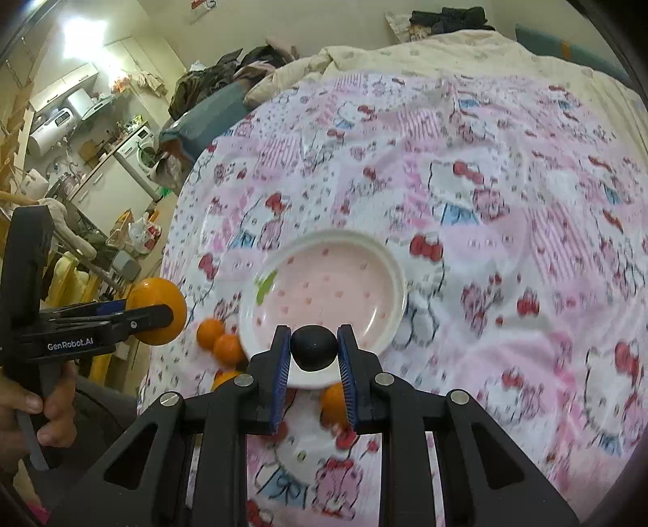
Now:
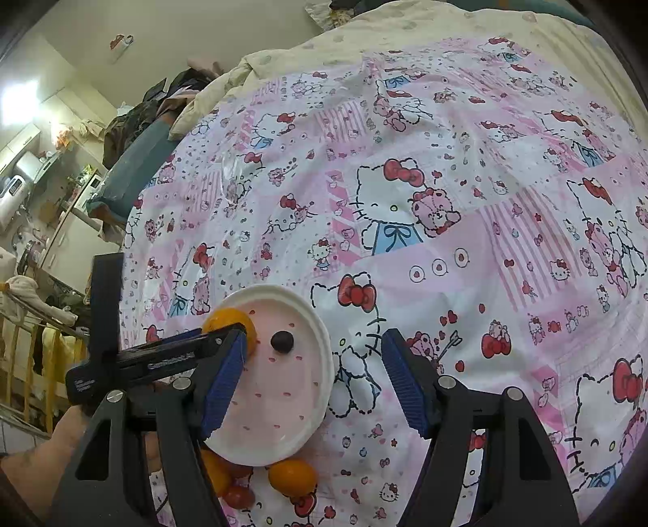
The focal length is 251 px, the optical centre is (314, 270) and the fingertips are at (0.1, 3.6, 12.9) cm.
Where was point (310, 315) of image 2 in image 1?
[387, 259]
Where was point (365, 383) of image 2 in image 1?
[427, 319]
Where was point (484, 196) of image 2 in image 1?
[528, 201]
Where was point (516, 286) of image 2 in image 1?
[545, 268]
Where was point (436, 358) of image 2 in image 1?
[483, 309]
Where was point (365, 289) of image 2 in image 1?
[434, 247]
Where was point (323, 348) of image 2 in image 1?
[396, 285]
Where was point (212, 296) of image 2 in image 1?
[284, 236]
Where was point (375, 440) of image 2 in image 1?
[429, 370]
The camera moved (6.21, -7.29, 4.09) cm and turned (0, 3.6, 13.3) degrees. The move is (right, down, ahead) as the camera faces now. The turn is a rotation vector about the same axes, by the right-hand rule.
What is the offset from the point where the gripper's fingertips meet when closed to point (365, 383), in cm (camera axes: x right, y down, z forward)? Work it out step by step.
Match in image 1: (427, 319)
Lens distortion: too large to triangulate
Estimated depth ≈ 19.2 cm
Right of the camera ≈ 4.3 cm
Down from the camera ≈ 9.5 cm
From the fingertips = (right, down, depth) - fingertips = (4.3, 9.5, 19.2) - (0.1, 3.6, 12.9) = (4.2, 5.9, 6.3) cm
Between the fingers? no
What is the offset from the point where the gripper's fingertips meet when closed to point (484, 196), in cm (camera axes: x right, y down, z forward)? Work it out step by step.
Match in image 1: (528, 201)
Lens distortion: too large to triangulate
Estimated depth ≈ 19.4 cm
Right of the camera ≈ 16.5 cm
Down from the camera ≈ -7.1 cm
From the fingertips = (right, down, depth) - fingertips = (16.5, -7.1, 19.4) - (0.1, 3.6, 12.9) = (16.4, -10.7, 6.5) cm
Between the fingers? no
